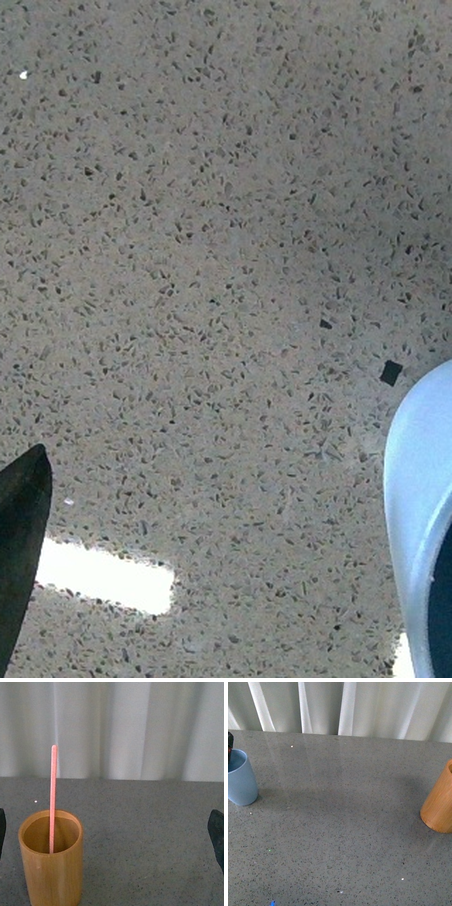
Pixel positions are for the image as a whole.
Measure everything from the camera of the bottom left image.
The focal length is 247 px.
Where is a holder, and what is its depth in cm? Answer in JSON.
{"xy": [52, 869], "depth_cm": 29.0}
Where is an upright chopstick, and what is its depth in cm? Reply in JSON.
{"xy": [54, 788], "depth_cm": 33.6}
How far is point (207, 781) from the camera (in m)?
0.634
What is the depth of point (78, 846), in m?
0.299
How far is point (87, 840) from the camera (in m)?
0.463
